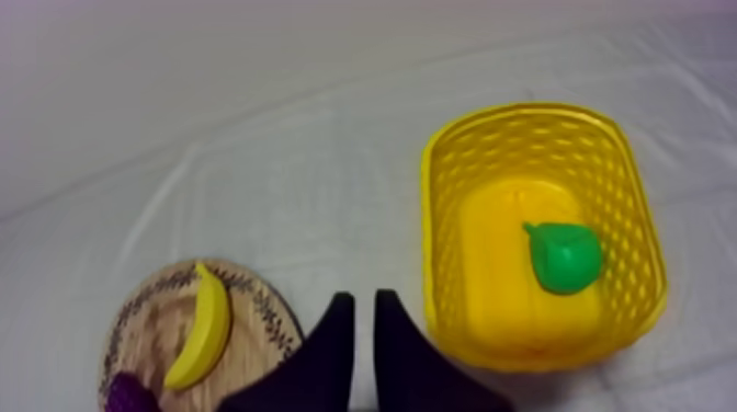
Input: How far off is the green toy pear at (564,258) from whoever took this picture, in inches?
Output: about 13.4 inches
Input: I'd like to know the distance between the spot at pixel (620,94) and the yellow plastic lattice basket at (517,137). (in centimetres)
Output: about 19.5 centimetres
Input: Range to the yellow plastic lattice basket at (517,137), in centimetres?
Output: about 38.6 centimetres
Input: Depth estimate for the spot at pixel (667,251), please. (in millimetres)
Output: about 361 millimetres
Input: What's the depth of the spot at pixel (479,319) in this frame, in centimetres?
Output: about 38.0 centimetres
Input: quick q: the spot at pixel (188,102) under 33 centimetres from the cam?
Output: no
